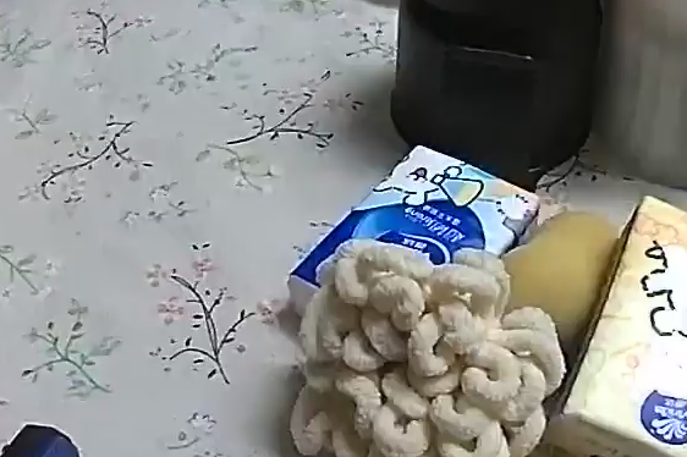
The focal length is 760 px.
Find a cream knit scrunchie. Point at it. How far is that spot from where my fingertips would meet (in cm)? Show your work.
Where the fingertips would meet: pixel (386, 418), depth: about 13.1 cm
Cream knit scrunchie: pixel (426, 384), depth: about 18.2 cm
Ahead = object depth - fingertip depth = 18.2 - 13.1 = 5.1 cm
Right of the fingertips: about 1.0 cm
Down from the fingertips: about 0.5 cm
Total distance = sqrt(ahead^2 + right^2 + down^2) = sqrt(5.1^2 + 1.0^2 + 0.5^2) = 5.2 cm
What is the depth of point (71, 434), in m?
0.22
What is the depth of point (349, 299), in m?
0.18
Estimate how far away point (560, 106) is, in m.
0.29
